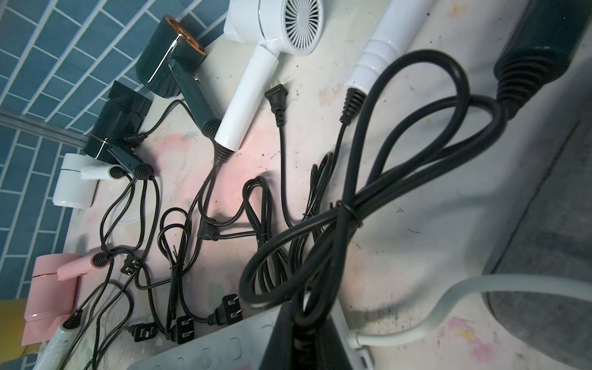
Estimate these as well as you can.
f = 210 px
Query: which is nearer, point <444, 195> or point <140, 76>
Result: Point <444, 195>
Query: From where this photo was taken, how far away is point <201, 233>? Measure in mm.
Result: Roughly 270 millimetres
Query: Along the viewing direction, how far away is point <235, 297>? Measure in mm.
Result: Roughly 233 millimetres
